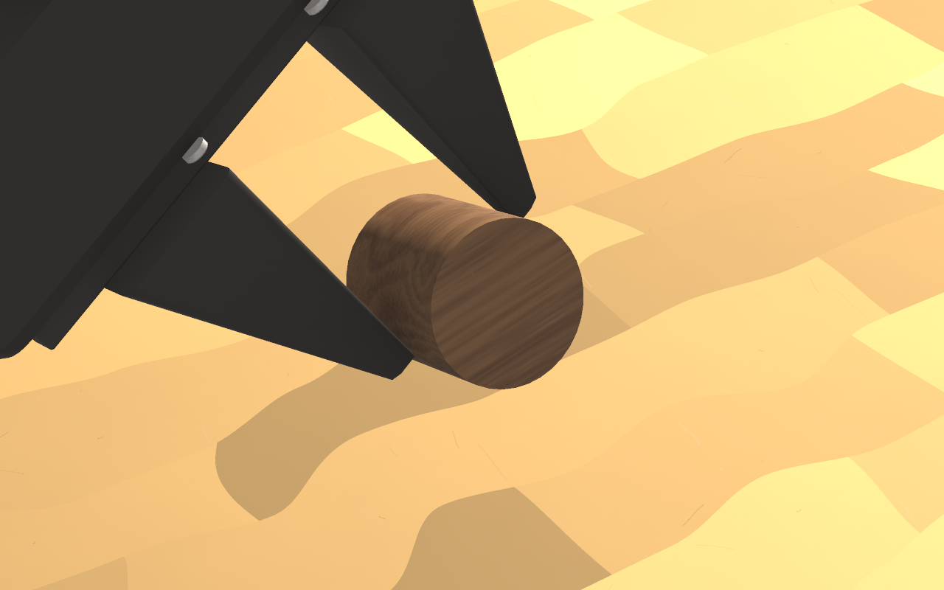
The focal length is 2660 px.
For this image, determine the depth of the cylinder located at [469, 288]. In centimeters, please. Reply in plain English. The depth of the cylinder located at [469, 288] is 47.9 centimetres.
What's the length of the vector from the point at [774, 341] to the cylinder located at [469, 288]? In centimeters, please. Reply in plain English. The estimated distance from the cylinder located at [469, 288] to the point at [774, 341] is 65.9 centimetres.
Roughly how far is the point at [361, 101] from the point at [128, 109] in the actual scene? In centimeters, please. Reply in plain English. Between the point at [361, 101] and the point at [128, 109], the distance is 84.1 centimetres.
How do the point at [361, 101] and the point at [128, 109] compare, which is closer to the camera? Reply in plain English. Out of the point at [361, 101] and the point at [128, 109], closest to the camera is the point at [128, 109].
